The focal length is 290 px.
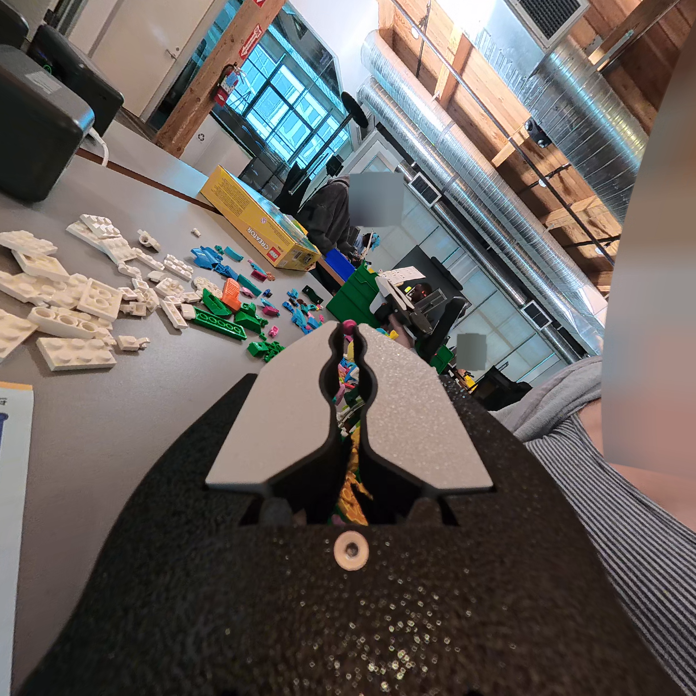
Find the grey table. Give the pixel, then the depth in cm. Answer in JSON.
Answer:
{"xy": [150, 395], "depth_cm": 14.8}

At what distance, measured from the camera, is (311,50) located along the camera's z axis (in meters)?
4.32

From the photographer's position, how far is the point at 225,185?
522 mm

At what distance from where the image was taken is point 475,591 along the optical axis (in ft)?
0.15

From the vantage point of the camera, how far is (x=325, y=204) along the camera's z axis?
202.1cm

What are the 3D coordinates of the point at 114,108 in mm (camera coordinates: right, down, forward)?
(-258, -265, 323)

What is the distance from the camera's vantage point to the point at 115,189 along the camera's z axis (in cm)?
28.2

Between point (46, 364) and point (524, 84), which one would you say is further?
point (524, 84)

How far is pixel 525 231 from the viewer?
441.6 cm

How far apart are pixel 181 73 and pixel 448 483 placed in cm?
601.2

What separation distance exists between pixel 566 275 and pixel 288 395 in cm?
563.8

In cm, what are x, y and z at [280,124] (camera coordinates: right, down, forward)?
(-115.8, -380.8, 497.5)

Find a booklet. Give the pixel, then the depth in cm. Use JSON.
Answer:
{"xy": [11, 489], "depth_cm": 8.8}

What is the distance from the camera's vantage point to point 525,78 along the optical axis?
214.1cm

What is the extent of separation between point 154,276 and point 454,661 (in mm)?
258

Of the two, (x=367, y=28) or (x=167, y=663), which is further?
(x=367, y=28)

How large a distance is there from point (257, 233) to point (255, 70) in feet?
19.97

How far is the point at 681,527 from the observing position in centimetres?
18.4

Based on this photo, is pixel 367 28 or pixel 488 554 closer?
pixel 488 554
